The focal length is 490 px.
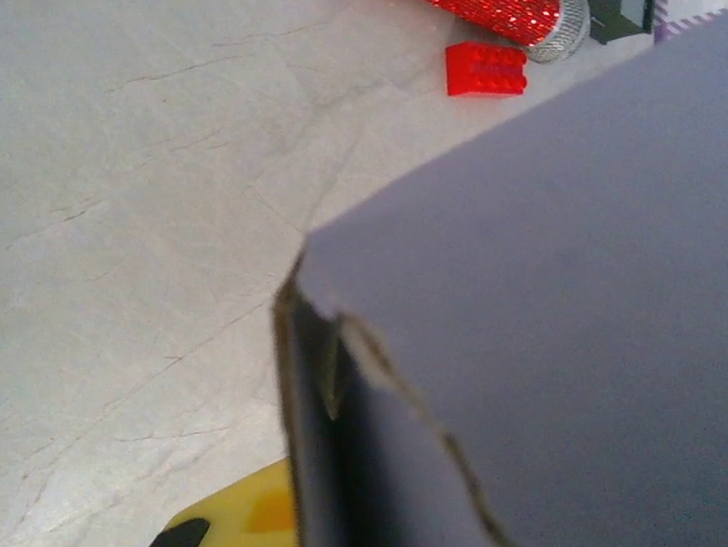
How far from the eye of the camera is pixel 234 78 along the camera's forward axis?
0.787 feet

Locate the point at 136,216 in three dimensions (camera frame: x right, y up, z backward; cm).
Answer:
(-10.2, 2.5, -21.8)

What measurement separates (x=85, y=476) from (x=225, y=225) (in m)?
0.131

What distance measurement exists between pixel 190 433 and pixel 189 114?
15.6 cm

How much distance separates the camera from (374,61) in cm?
29.3

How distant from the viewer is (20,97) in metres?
0.187

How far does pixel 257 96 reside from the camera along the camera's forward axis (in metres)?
0.248

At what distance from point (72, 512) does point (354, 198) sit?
21.2 cm

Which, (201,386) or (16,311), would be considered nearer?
(16,311)

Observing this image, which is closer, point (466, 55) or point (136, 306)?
point (136, 306)

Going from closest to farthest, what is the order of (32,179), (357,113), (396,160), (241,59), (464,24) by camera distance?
1. (32,179)
2. (241,59)
3. (357,113)
4. (396,160)
5. (464,24)

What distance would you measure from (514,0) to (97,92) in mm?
254

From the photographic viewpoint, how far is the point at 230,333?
0.253 m

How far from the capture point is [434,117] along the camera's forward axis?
13.00 inches

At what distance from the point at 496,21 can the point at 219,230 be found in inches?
8.90

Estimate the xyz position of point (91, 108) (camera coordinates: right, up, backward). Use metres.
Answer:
(-0.114, 0.069, -0.203)

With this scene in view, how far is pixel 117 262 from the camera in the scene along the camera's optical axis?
0.215 meters

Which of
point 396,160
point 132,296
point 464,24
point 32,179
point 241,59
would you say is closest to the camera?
point 32,179

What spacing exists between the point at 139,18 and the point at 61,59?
0.038 meters

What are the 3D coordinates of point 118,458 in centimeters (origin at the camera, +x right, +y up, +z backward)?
(-11.4, -8.6, -22.4)

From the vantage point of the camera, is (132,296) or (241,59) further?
(241,59)

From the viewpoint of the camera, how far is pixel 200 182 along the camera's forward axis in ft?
0.770

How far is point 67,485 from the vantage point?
21.1 centimetres
